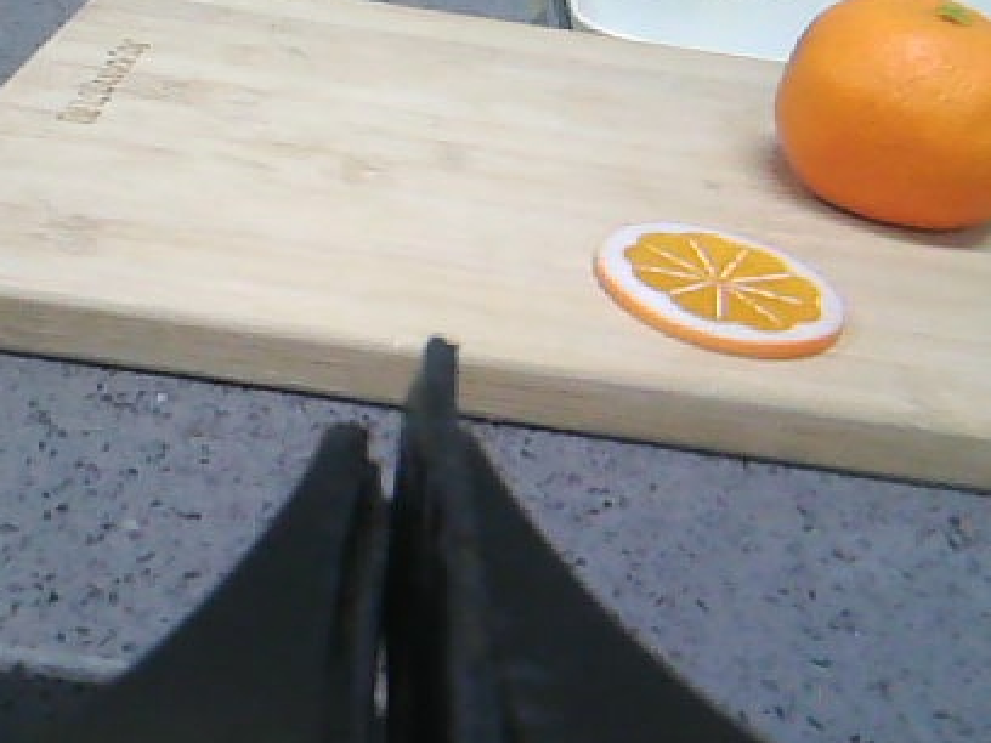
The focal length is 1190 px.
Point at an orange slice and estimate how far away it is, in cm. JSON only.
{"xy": [717, 290], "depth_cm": 28.0}
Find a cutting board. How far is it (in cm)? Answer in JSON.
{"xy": [258, 185], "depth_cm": 30.6}
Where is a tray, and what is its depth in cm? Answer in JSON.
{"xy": [751, 6], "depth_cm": 59.4}
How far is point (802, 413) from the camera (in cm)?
25.2
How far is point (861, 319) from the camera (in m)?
0.29
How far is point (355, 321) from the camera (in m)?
0.26
